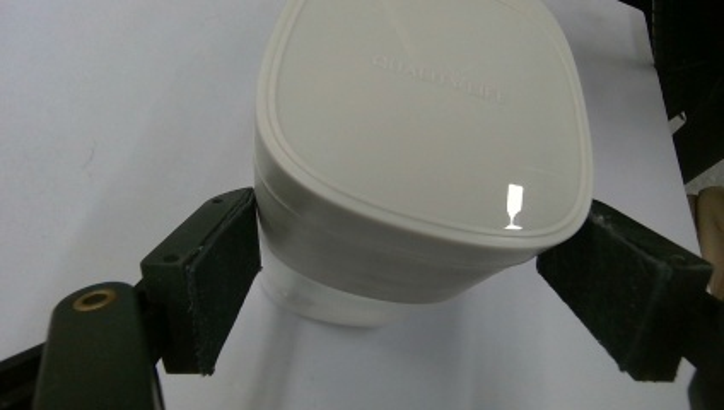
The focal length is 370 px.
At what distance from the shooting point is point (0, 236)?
5.91 inches

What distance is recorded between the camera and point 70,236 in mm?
156

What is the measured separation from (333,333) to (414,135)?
0.116 metres

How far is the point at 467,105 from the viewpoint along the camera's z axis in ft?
0.258

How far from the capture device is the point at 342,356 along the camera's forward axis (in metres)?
0.160

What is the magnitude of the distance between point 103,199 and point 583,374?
242 millimetres

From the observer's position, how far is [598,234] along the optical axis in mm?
78

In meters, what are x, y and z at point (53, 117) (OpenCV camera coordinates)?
(-0.148, -0.042, 0.176)

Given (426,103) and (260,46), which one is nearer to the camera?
(426,103)

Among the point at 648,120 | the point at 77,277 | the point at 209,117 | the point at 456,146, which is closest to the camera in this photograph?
the point at 456,146

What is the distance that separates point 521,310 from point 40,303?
0.213 m

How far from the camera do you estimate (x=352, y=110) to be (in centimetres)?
7.3

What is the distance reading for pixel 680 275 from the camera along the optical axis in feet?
0.208

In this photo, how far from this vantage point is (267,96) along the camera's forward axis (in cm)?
7.2

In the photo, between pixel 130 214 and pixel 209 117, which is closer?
pixel 130 214

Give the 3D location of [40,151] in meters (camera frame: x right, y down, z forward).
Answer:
(-0.147, -0.025, 0.168)

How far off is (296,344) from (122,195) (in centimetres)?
10.4

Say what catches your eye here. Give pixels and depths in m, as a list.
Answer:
- cream lid [422,128]: 0.074 m
